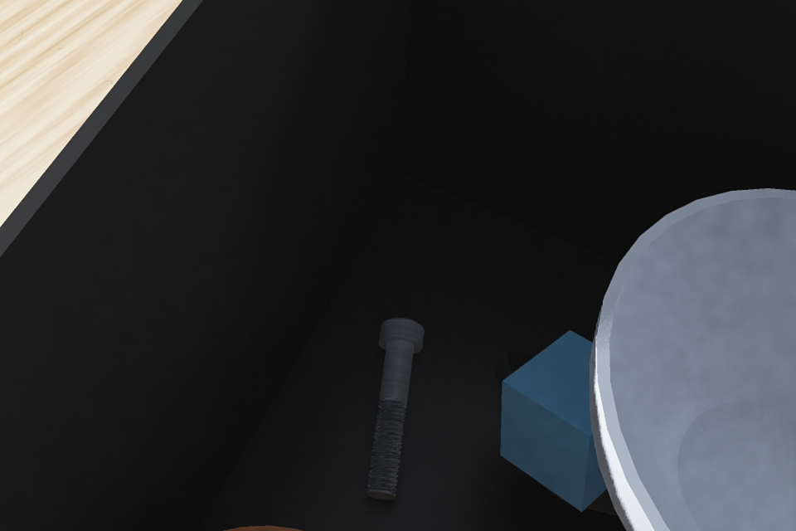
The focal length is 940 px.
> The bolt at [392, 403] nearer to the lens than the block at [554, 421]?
No
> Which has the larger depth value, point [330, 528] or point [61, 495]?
point [330, 528]
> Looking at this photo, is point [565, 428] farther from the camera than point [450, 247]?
No
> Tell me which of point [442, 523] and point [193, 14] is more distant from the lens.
point [442, 523]
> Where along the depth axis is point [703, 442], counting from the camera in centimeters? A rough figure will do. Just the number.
25
